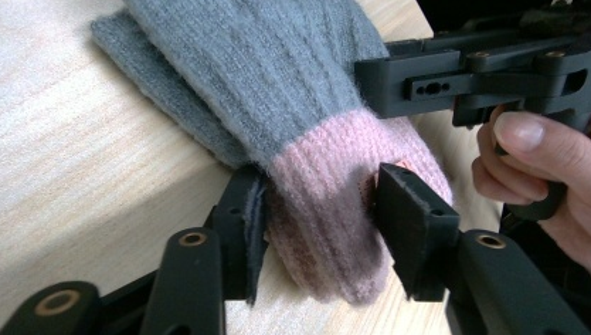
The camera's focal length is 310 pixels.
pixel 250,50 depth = 10 centimeters.
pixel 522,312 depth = 5 centimeters.
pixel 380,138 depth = 12 centimeters.
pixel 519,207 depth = 18 centimeters.
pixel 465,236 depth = 7 centimeters.
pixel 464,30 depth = 17 centimeters.
